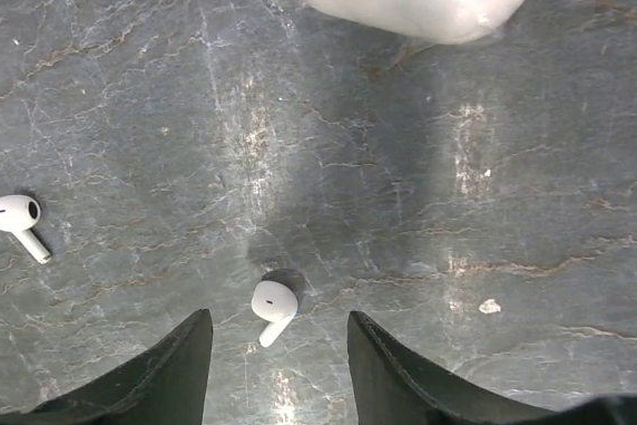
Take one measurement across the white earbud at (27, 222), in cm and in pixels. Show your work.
Physical size ≈ 1.6 cm
Edge pixels: (16, 237), (39, 208)
Size in the image = √((39 − 16)² + (237 − 208)²) = 37 px
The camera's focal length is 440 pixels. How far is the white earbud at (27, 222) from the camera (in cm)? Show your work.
Depth = focal length × physical size / size in the image = 440 × 1.6 / 37 = 19.0 cm
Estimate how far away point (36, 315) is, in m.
0.21
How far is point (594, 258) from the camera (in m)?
0.14
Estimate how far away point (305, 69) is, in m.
0.14
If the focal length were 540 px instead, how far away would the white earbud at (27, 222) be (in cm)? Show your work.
Depth = focal length × physical size / size in the image = 540 × 1.6 / 37 = 23.4 cm
